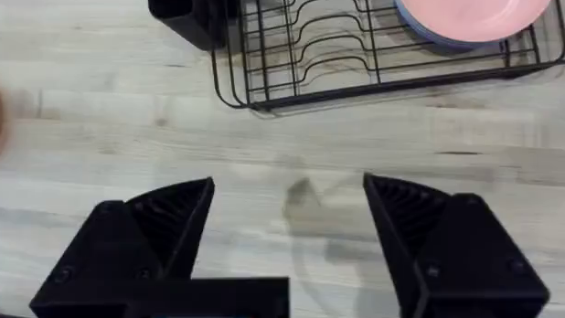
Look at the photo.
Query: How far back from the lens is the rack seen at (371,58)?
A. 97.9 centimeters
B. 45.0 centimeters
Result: B.
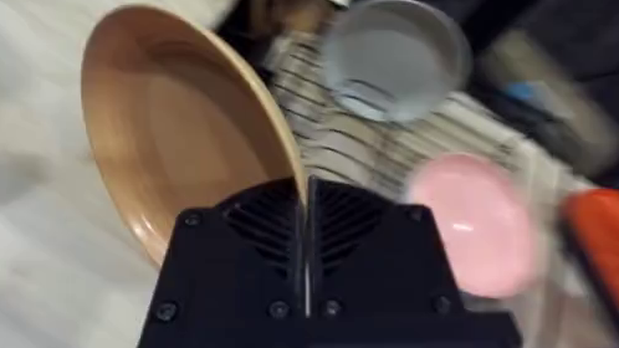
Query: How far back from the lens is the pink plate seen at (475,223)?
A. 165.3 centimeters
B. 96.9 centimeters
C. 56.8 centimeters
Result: C.
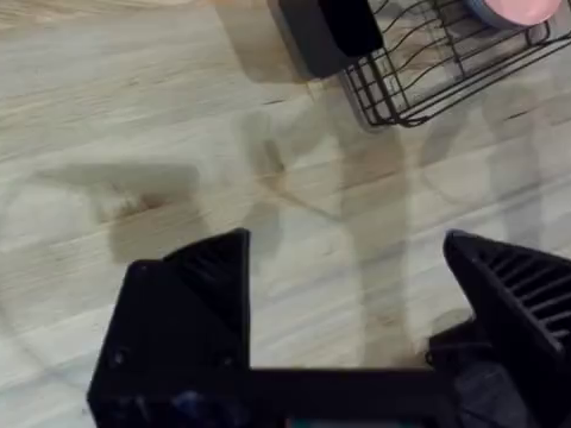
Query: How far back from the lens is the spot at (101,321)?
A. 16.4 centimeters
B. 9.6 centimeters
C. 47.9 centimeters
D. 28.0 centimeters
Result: C.
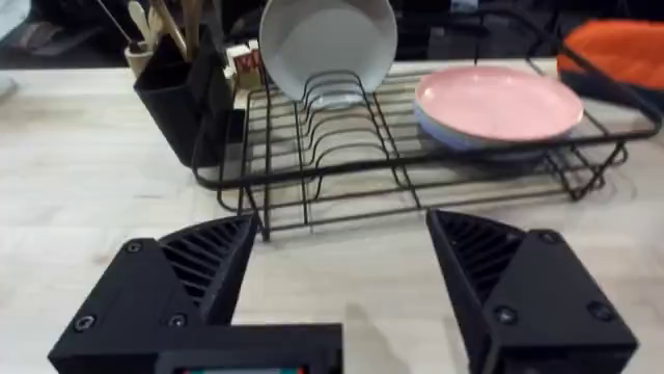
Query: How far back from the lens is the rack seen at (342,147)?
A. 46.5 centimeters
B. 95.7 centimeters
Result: A.
